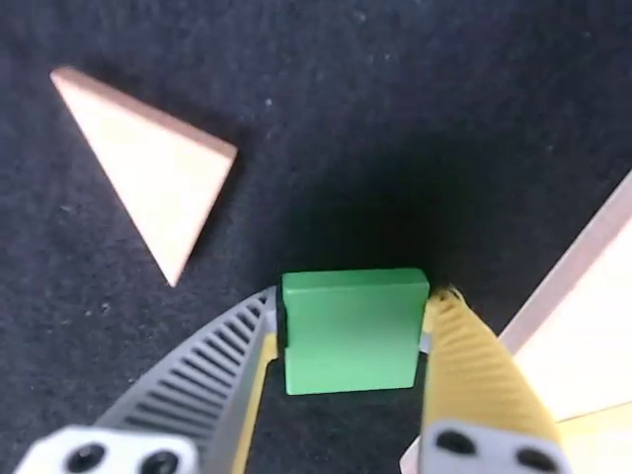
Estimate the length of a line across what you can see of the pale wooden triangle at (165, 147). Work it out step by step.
Real size ≈ 2.0 cm
Edge pixels: (110, 180), (198, 129)
Apparent size = √((198 - 110)² + (180 - 129)²) = 102 px
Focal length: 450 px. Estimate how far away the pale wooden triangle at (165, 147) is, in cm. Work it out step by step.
Distance from the camera = focal length · real size / apparent size = 450 · 2.0 / 102 = 8.8 cm
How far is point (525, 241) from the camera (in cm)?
10.4
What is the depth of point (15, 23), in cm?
8.2
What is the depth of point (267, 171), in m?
0.096
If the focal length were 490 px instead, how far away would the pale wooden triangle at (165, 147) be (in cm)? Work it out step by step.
Distance from the camera = focal length · real size / apparent size = 490 · 2.0 / 102 = 9.6 cm
